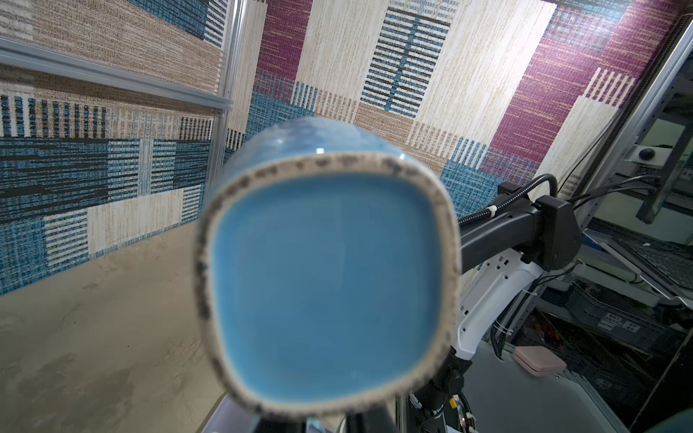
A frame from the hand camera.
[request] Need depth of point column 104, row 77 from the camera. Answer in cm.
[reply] Around 43.2 cm
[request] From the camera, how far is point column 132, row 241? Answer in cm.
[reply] Around 65.7 cm
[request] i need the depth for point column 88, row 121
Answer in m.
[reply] Around 0.480 m
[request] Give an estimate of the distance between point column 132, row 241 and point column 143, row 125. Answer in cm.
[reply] Around 29.2 cm
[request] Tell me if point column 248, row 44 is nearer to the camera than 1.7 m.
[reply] Yes
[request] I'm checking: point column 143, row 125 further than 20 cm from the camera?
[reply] Yes
